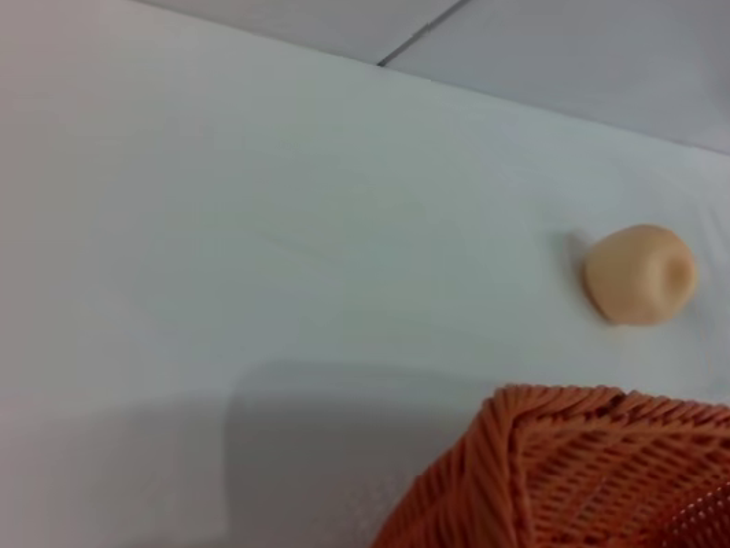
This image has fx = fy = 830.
The point at (390, 33) farther than the point at (287, 543) by? Tell me briefly.
Answer: I'd say 12.5 centimeters.
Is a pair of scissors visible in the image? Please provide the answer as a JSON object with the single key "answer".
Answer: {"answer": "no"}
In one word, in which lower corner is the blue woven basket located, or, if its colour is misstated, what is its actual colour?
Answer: Orange
How far is the point at (415, 83) away from the point at (390, 33)? Tell me briefly.
Answer: The distance is about 5.2 centimeters.
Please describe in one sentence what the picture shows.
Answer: The picture shows a small, rounded beige object with a dimple resting on a white surface, with part of a reddish-orange woven basket in the lower right corner.
